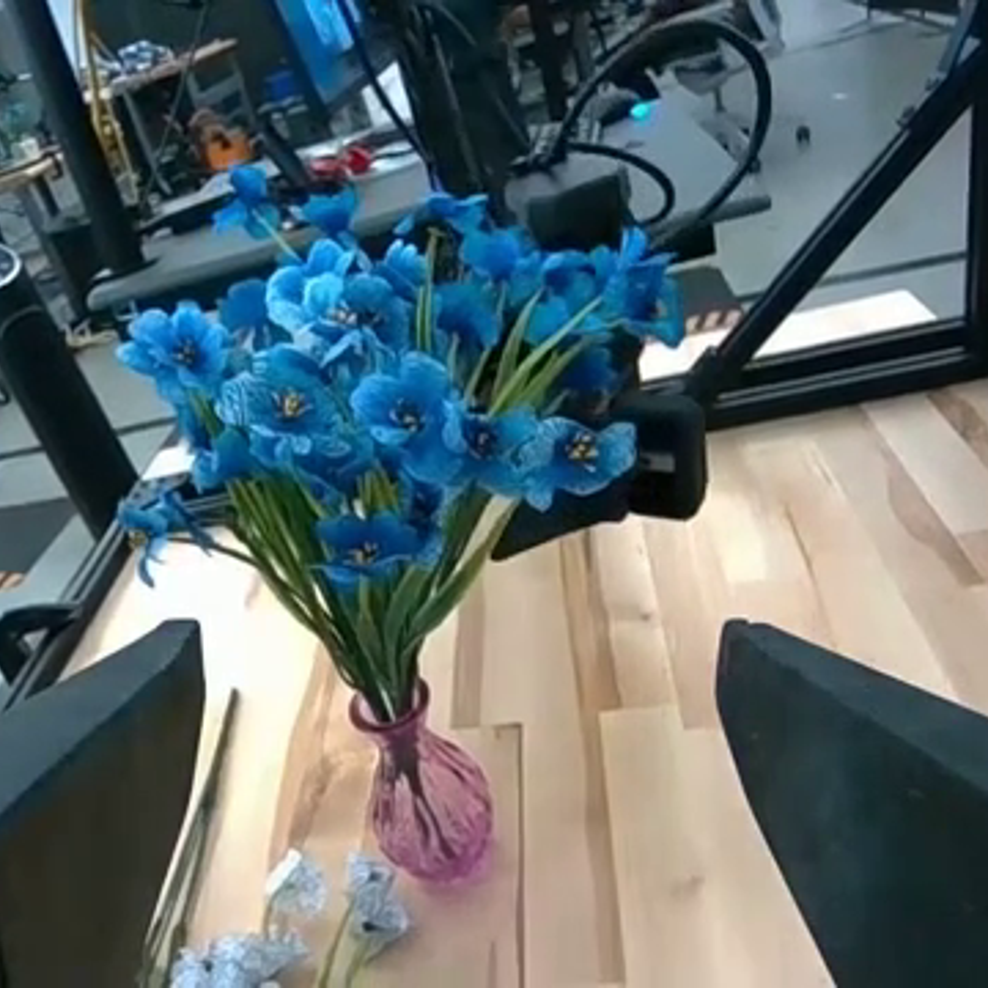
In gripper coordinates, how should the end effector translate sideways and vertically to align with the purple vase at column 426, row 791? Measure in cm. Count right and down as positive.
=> 0.9, 21.0
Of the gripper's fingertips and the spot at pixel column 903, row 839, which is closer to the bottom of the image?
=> the spot at pixel column 903, row 839
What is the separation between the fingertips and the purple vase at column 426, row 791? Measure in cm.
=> 32.2
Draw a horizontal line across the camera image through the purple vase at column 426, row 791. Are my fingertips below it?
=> no
